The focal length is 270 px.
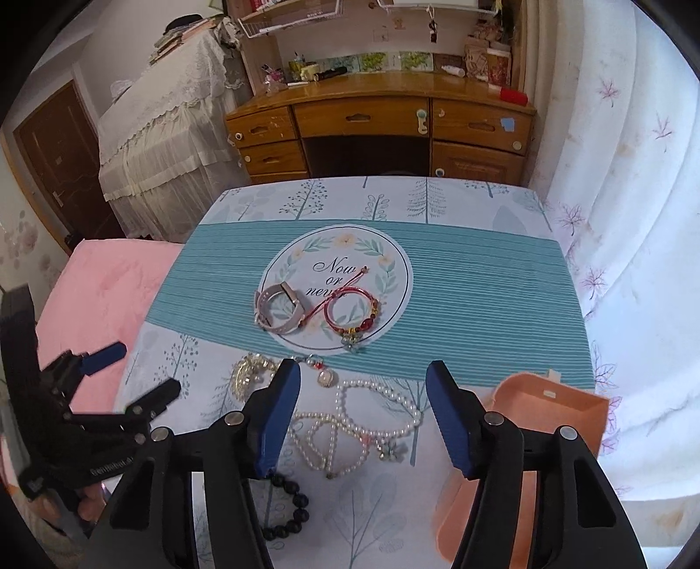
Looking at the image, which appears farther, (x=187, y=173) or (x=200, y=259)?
(x=187, y=173)

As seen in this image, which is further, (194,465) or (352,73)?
(352,73)

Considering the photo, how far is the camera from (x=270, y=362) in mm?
285

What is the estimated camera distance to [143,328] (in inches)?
13.70

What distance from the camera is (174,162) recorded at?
0.957m

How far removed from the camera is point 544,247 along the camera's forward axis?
330mm

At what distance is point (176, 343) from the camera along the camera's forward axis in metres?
0.322

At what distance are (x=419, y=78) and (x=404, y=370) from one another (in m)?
1.128

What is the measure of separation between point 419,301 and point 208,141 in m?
1.215

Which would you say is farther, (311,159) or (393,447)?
(311,159)

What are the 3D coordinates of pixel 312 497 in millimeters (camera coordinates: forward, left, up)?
(204, 48, -190)

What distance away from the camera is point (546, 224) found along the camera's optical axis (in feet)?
1.163

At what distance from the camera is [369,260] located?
35.3 cm

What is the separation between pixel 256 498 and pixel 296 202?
1.496 feet

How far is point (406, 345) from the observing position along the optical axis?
281 millimetres

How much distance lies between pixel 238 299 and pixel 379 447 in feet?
0.876

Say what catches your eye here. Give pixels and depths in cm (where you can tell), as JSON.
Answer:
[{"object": "black bead bracelet", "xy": [288, 507]}, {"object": "empty orange box", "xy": [548, 412], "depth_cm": 20.8}, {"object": "wooden desk", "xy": [380, 127], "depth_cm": 78.8}, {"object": "pearl strand", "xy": [350, 420]}]

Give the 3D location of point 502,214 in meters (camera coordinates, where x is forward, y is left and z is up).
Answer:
(0.376, -0.227, 0.139)
